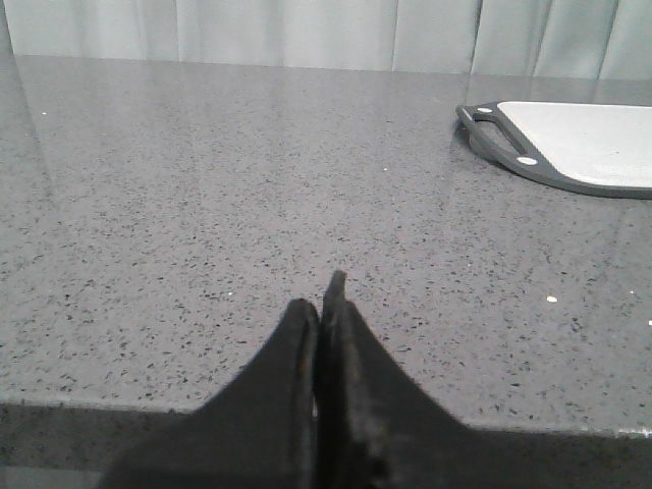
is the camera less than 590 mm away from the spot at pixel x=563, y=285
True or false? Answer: true
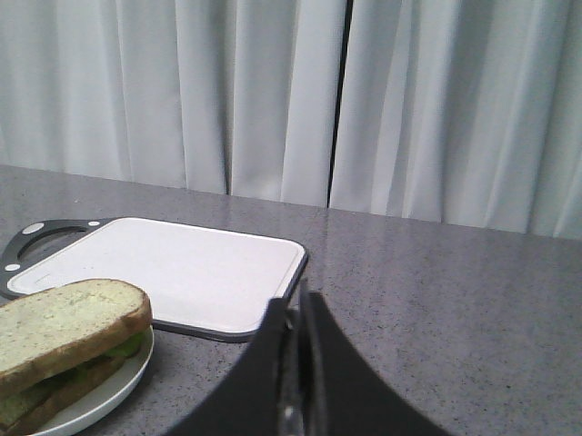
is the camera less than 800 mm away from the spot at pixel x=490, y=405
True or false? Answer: true
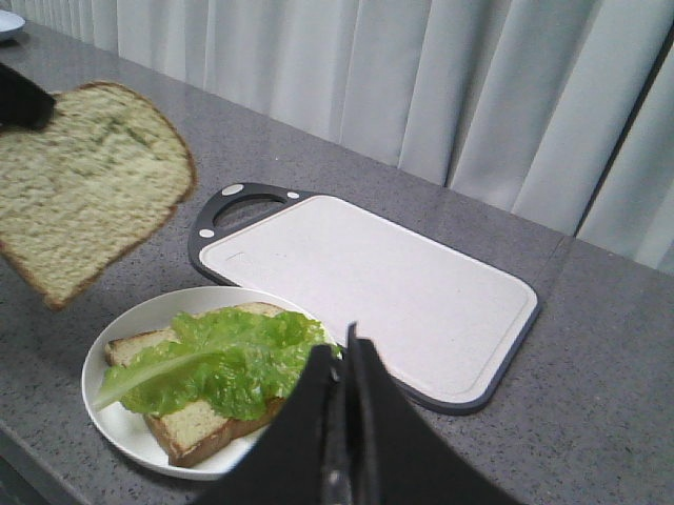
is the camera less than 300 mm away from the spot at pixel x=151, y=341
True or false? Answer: false
